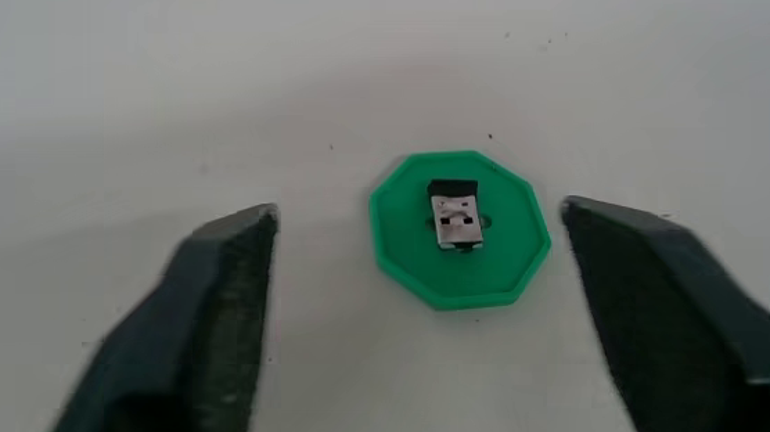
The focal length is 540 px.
What is the distance between the camera and the green disc at 485,276? [cm] -> About 14.2 cm.
Verify: width of the green disc at 485,276 > 7 cm? Answer yes or no. -> No.
